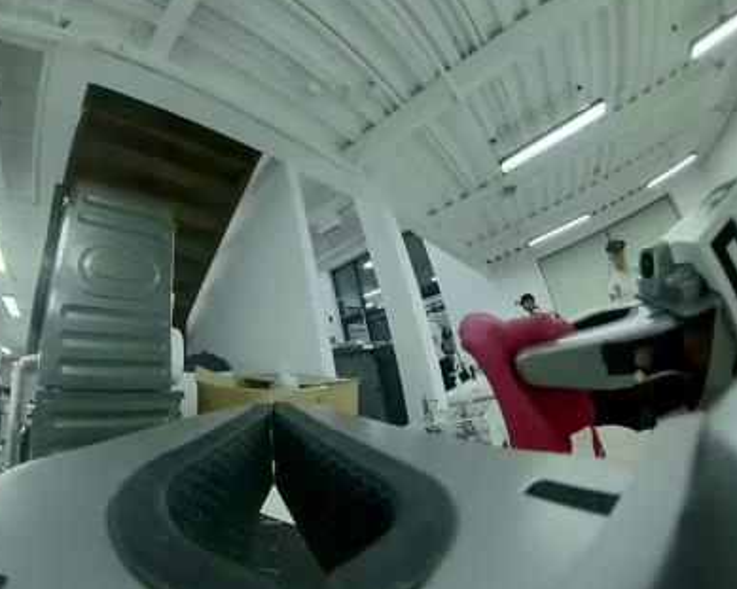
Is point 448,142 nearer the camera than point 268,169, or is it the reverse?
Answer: Point 268,169, it seems.
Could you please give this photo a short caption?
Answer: Gripper's view of an indoor workspace
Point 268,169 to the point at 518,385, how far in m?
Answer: roughly 2.26 metres
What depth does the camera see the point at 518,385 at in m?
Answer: It's roughly 0.19 metres from the lens.
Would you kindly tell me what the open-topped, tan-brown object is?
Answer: A cardboard box
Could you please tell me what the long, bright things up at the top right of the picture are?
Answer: Ceiling lights
